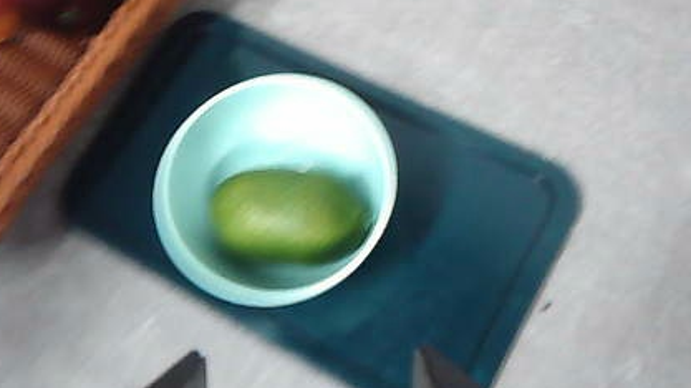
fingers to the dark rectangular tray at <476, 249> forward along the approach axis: 260 mm
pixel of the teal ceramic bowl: <199, 156>
